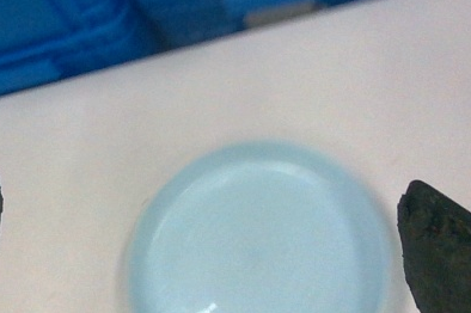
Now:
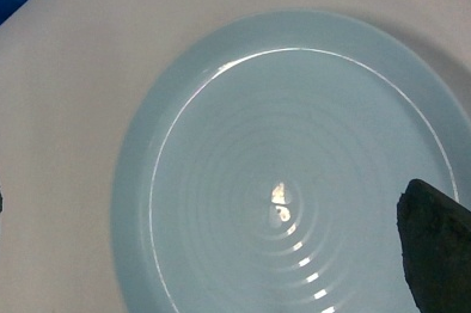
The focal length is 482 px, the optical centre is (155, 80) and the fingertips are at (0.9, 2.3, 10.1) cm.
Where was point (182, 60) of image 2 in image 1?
[215, 154]
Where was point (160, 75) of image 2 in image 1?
[196, 158]
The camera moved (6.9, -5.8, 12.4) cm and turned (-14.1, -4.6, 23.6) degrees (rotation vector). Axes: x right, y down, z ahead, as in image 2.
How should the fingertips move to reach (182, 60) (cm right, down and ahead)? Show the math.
Match in image 1: (215, 154)
Lens distortion: small
Without the rotation = (215, 154) rotated by (14.1, 4.6, -23.6) degrees = (255, -1)
Disparity in x = 255 − 182 = 73 px
Pixels from centre = 255 − 155 = 100 px
Depth = (focal length × move right − pixels from centre × move ahead) / disparity = (482 × 6.9 − 100 × 12.4) / 73 = (3325.8 − 1240) / 73 = 2085.8 / 73 = 28.6 cm
Right of the camera = (x − centre x) × depth / focal length = (182 − 155) × 28.6 / 482 = 1.6 cm
Down from the camera = (y − centre y) × depth / focal length = (60 − 80) × 28.6 / 482 = -1.2 cm
From the fingertips = (right, down, depth) − fingertips = (1.6, -1.2, 28.6) − (0.9, 2.3, 10.1) = (0.7, -3.5, 18.5) cm
Between the fingers? no
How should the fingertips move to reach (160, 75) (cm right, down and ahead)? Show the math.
Match in image 1: (196, 158)
Lens distortion: small
Without the rotation = (196, 158) rotated by (14.1, 4.6, -23.6) degrees = (238, 11)
Disparity in x = 238 − 160 = 78 px
Pixels from centre = 238 − 155 = 83 px
Depth = (focal length × move right − pixels from centre × move ahead) / disparity = (482 × 6.9 − 83 × 12.4) / 78 = (3325.8 − 1029.2) / 78 = 2296.6 / 78 = 29.4 cm
Right of the camera = (x − centre x) × depth / focal length = (160 − 155) × 29.4 / 482 = 0.3 cm
Down from the camera = (y − centre y) × depth / focal length = (75 − 80) × 29.4 / 482 = -0.3 cm
From the fingertips = (right, down, depth) − fingertips = (0.3, -0.3, 29.4) − (0.9, 2.3, 10.1) = (-0.6, -2.6, 19.3) cm
Between the fingers? no
